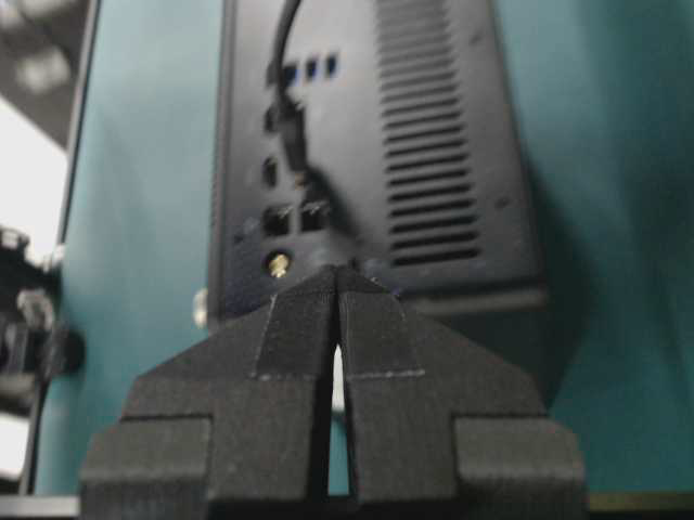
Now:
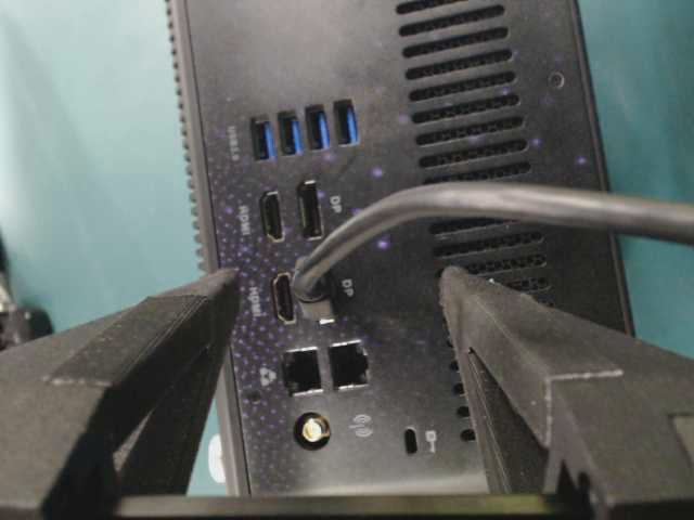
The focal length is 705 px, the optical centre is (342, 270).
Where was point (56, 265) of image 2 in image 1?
[94, 274]
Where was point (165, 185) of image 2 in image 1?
[200, 207]
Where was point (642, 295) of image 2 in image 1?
[601, 315]
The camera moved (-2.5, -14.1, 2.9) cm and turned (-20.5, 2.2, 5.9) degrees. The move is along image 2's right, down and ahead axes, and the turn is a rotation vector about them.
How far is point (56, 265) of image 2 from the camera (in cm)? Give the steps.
Match in image 1: (94, 274)
Lens distortion: small
Corrected for the turn = (94, 274) rotated by (20.5, -2.2, -5.9) degrees = (35, 39)
Shift in y = 39 - 265 = -226 px
Pixels from centre = 39 - 270 = -231 px
Depth = (focal length · move down - pixels from centre · move ahead) / shift = (705 · (-14.1) - (-231) · 2.9) / (-226) = (-9940.5 - (-669.9)) / (-226) = -9270.6 / (-226) = 41.0 cm
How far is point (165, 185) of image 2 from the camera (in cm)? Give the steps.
Match in image 1: (200, 207)
Lens distortion: small
Corrected for the turn = (200, 207) rotated by (20.5, -2.2, -5.9) degrees = (135, -50)
Shift in y = -50 - 185 = -235 px
Pixels from centre = -50 - 270 = -320 px
Depth = (focal length · move down - pixels from centre · move ahead) / shift = (705 · (-14.1) - (-320) · 2.9) / (-235) = (-9940.5 - (-928)) / (-235) = -9012.5 / (-235) = 38.4 cm
